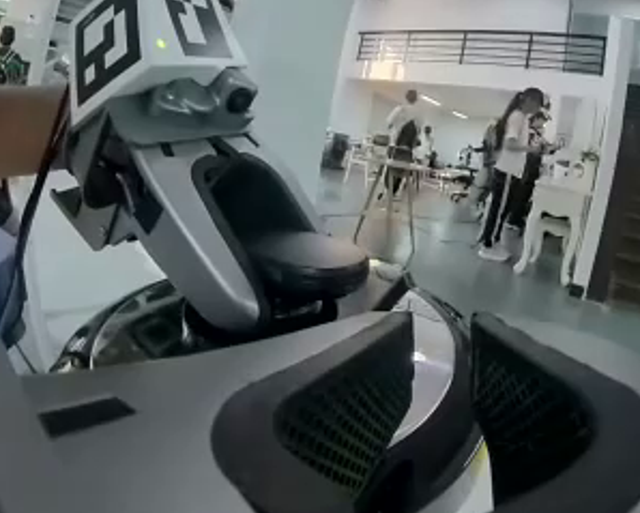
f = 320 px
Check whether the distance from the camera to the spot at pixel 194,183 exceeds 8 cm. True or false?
true
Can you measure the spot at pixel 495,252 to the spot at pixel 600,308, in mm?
approx 1060 mm
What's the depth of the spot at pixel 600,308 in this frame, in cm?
The depth is 172.4 cm.
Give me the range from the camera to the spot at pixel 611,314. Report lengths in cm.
That's 162.6 cm.
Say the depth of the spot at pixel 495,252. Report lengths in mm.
Depth: 2629 mm.
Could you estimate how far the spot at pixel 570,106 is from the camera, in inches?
Close to 164.9 in.
